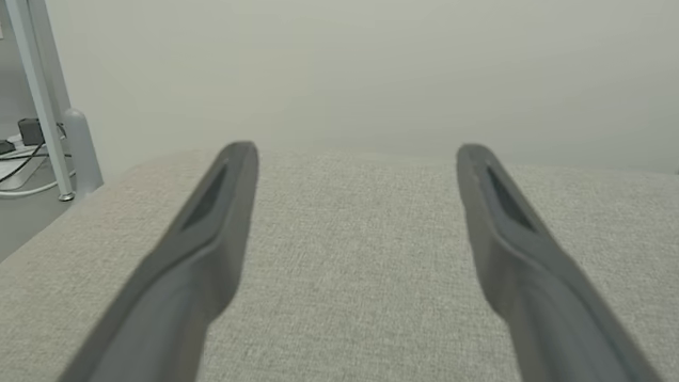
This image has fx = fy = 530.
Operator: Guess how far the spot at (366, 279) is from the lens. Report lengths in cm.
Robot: 31.3 cm
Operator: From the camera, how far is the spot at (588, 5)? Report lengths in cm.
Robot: 59.9 cm
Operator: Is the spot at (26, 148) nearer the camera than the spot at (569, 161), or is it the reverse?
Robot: The spot at (569, 161)
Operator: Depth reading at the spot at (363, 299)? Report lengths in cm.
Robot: 29.9 cm
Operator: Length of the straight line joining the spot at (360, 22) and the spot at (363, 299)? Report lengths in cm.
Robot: 48.8 cm
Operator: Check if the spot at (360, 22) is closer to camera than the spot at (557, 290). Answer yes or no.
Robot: No
